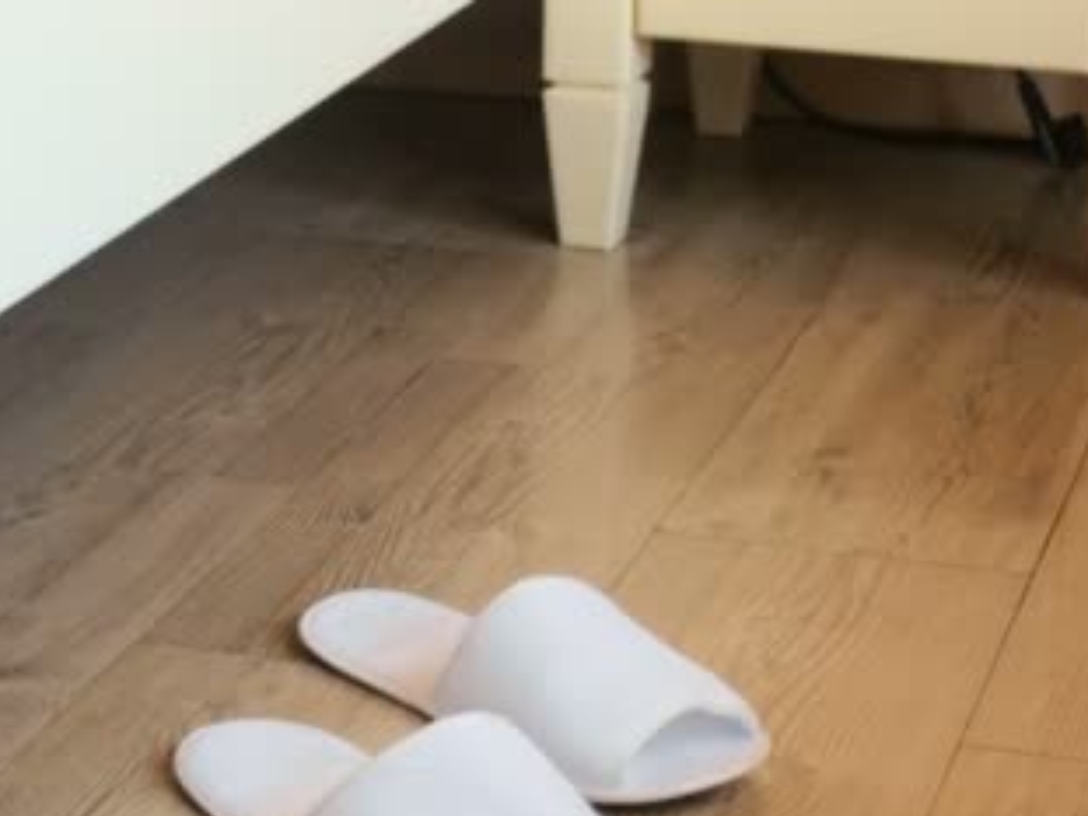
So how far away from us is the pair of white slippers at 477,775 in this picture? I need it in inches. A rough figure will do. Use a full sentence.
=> The pair of white slippers at 477,775 sits 87 in from the camera.
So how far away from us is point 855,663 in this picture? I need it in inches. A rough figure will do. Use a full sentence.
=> Point 855,663 sits 96 in from the camera.
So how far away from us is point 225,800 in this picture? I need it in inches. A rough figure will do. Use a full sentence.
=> Point 225,800 sits 91 in from the camera.
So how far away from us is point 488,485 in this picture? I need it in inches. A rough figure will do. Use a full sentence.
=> Point 488,485 sits 106 in from the camera.
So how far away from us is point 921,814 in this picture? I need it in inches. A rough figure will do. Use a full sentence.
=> Point 921,814 sits 90 in from the camera.
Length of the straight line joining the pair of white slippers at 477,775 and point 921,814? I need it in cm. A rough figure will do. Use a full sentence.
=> The pair of white slippers at 477,775 and point 921,814 sit about 24 cm from each other.
